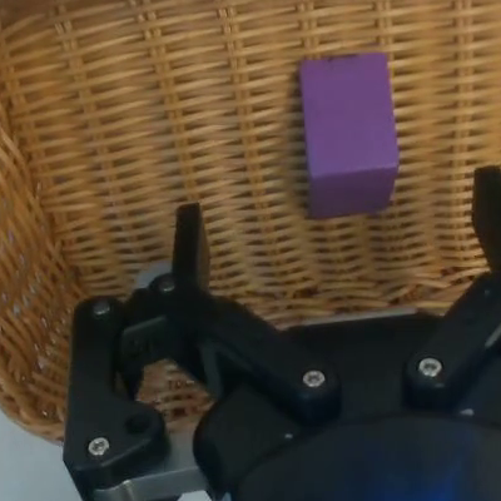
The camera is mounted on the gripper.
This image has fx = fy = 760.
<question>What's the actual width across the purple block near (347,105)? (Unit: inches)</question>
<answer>Around 1.2 in.</answer>
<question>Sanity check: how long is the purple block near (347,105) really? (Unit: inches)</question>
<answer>Around 2.2 in.</answer>
